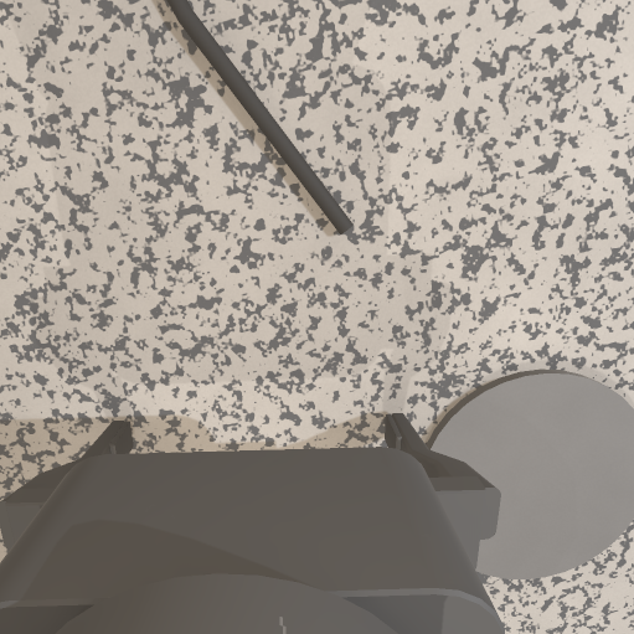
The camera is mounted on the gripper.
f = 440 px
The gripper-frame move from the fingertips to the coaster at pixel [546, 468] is 0.105m to the right, 0.017m down and 0.000m back.
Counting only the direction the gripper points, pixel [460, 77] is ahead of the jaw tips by 0.011m.
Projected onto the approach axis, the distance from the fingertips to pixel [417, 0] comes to 0.012m.
